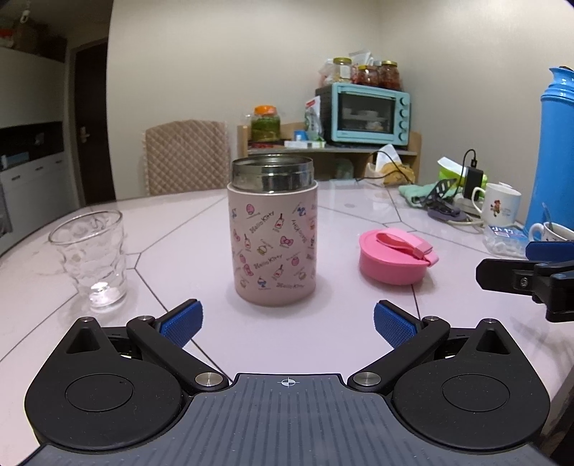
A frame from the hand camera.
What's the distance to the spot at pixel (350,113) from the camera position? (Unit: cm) That's 116.2 cm.
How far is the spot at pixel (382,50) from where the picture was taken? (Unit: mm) The spot at pixel (382,50) sits about 1236 mm away.
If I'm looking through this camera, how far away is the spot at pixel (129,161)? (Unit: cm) Roughly 122.1 cm.
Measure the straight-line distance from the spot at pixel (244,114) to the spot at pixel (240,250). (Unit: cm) Somewhere around 122.3 cm.
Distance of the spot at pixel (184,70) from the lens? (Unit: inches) Maybe 43.6 in.
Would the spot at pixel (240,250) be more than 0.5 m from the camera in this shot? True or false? False.
